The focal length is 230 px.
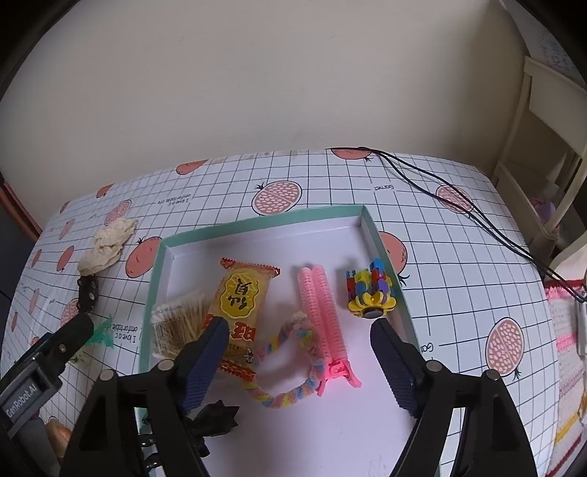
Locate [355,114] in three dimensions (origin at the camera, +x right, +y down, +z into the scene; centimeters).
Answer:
(10.0, -25.1, 32.4)

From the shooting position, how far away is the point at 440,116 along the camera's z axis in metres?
0.29

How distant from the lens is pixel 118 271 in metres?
0.24

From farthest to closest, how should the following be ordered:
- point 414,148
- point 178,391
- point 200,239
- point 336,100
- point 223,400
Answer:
point 414,148 > point 336,100 > point 200,239 > point 223,400 > point 178,391

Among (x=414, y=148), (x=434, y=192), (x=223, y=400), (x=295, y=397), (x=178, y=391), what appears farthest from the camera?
(x=414, y=148)

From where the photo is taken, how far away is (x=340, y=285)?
20.5 cm

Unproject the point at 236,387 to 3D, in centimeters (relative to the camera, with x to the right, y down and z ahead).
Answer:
(-5.0, 10.6, 15.9)

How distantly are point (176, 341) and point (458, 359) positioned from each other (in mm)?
245

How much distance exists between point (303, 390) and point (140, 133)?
52.3 cm

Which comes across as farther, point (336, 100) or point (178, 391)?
point (336, 100)

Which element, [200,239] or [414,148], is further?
[414,148]

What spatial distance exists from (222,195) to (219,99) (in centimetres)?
18.9

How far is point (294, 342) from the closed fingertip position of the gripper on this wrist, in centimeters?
6.0

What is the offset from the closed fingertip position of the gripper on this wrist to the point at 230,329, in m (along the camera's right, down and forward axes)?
(-0.049, 0.014, 0.022)

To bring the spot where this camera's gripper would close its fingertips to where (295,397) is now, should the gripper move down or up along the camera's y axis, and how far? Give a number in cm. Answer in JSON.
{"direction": "down", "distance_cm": 5.6}

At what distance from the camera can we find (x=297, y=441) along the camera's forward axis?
132 mm

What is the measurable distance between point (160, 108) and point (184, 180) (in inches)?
6.80

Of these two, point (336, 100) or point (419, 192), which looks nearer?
point (419, 192)

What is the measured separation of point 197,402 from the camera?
0.225 feet

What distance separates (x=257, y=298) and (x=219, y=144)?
1.088 feet

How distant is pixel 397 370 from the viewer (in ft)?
0.25

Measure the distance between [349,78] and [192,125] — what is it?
292mm

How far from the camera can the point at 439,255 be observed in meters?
0.21

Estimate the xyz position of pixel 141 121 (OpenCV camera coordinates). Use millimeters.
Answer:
(-319, -281, 313)

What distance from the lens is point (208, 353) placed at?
8.4 centimetres

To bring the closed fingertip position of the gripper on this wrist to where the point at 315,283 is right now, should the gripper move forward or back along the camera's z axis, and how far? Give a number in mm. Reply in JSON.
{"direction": "forward", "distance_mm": 55}

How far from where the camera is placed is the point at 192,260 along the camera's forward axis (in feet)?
0.78
